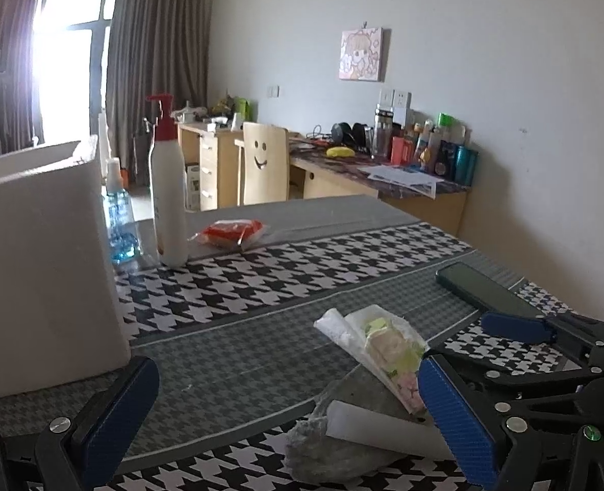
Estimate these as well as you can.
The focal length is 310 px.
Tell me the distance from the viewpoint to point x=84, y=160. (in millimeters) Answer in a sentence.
That's 146 millimeters.

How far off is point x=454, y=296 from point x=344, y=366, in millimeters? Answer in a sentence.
It's about 199 millimeters.

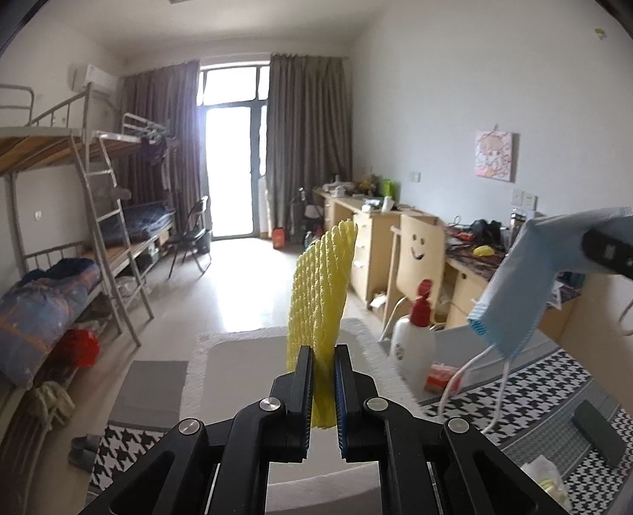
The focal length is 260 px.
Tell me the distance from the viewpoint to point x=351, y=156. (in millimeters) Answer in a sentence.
That's 3554 millimeters.

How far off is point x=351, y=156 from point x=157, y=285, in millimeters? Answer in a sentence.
It's about 2965 millimeters.

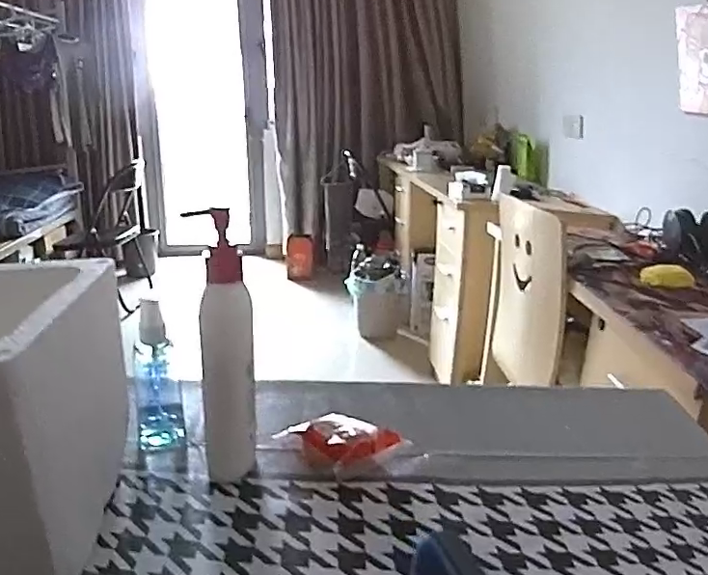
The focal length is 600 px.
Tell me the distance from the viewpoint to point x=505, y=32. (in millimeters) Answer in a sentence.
That's 2776 millimeters.

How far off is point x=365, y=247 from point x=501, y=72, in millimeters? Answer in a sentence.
It's about 1209 millimeters.

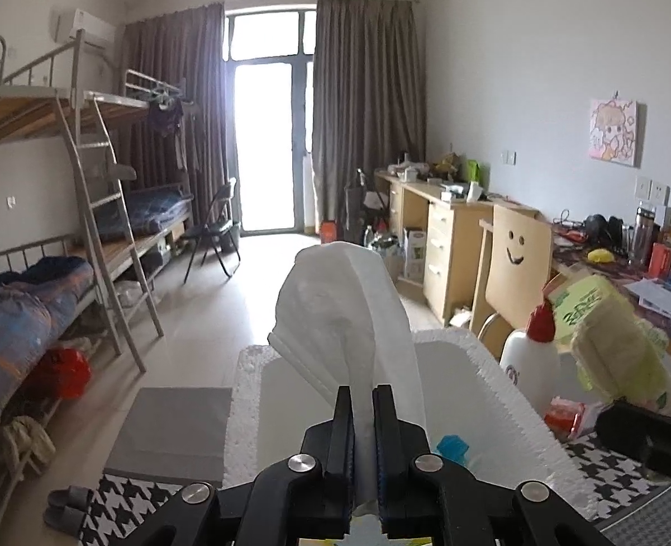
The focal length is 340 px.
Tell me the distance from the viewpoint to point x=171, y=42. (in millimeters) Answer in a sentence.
That's 2763 millimeters.

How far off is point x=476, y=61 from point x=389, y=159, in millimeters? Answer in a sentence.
It's about 1530 millimeters.

